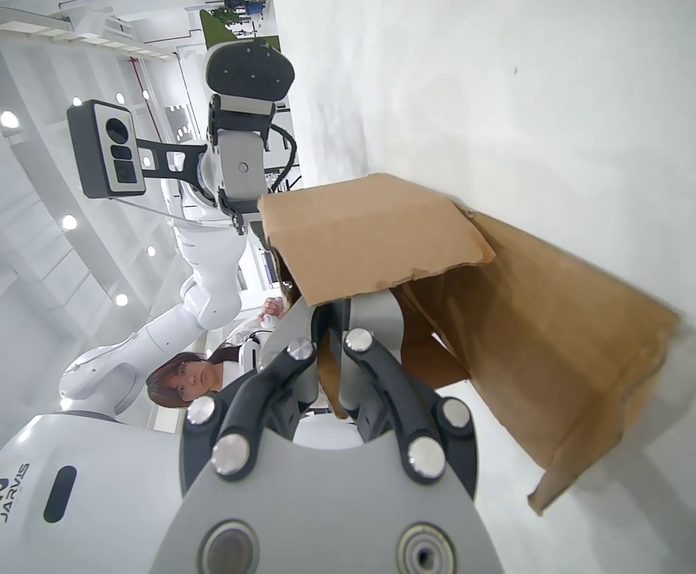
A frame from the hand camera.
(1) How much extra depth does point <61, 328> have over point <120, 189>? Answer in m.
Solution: 3.303
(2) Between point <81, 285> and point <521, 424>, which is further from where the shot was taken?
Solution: point <81, 285>
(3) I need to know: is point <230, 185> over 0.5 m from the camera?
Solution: No
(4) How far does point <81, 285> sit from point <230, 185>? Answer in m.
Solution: 5.285
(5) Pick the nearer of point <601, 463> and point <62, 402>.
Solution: point <601, 463>
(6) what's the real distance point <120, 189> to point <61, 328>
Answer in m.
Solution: 5.187
